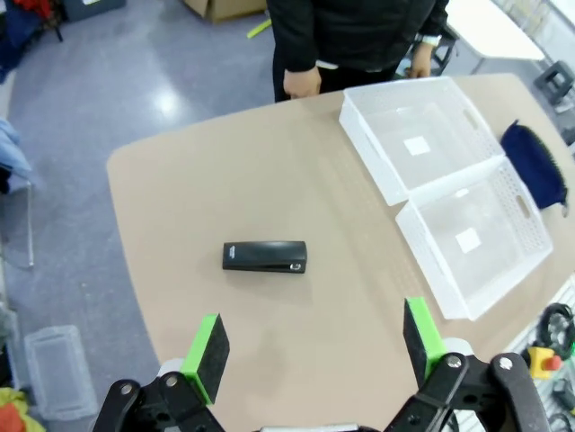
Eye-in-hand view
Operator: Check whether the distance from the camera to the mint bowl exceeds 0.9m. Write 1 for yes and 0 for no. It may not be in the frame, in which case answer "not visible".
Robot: not visible
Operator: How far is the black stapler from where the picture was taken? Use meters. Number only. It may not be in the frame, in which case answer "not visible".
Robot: 0.42
